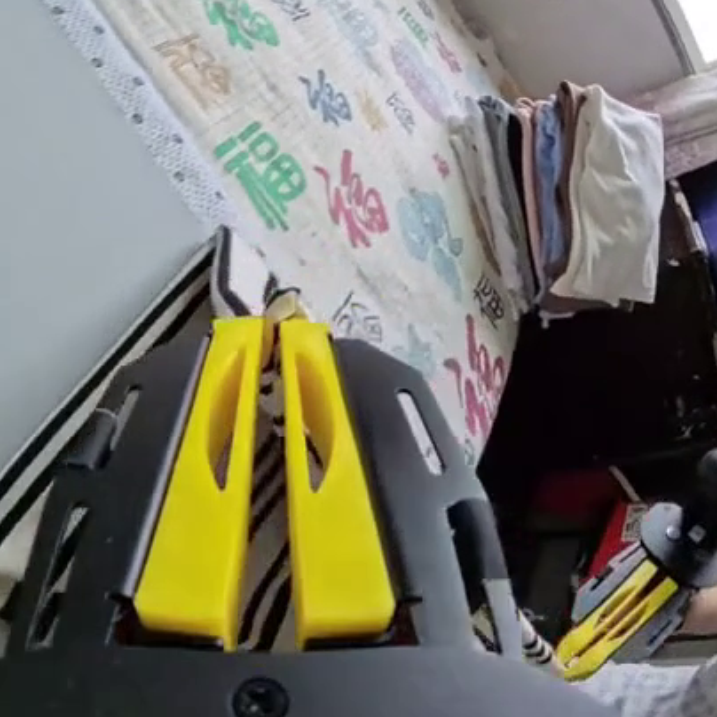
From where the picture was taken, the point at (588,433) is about 52.2in away.
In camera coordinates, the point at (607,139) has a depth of 28.0in.
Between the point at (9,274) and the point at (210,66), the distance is 11.7in.
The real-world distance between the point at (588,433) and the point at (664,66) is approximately 42.2in.
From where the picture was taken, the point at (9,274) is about 9.7in away.
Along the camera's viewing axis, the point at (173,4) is 15.4in out.
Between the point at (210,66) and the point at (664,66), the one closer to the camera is the point at (210,66).
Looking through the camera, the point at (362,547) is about 2.9in away.
